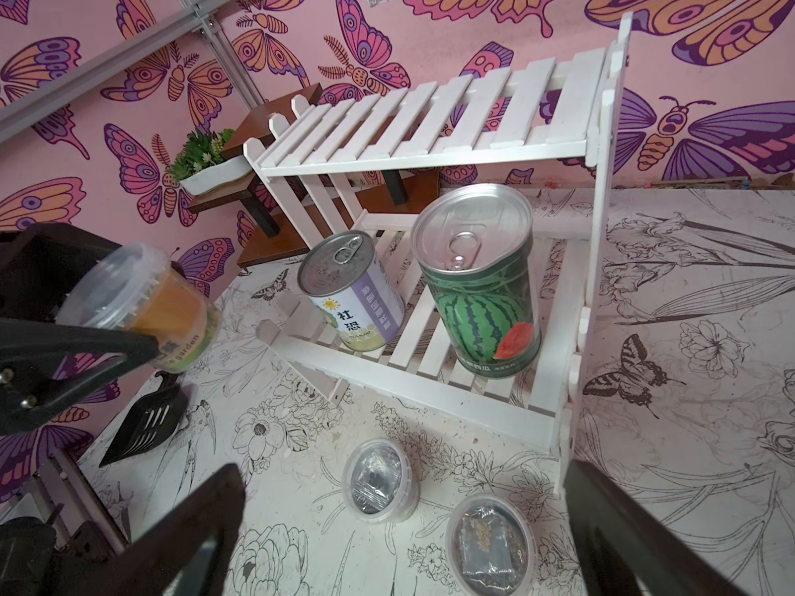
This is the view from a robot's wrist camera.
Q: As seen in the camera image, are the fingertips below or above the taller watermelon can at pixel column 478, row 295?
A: Below.
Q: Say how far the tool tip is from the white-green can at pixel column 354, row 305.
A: About 19.6 centimeters.
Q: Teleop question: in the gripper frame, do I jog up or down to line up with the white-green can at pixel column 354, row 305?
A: Down.
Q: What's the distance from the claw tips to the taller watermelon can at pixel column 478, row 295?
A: About 12.0 centimeters.
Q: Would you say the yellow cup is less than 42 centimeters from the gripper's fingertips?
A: Yes.
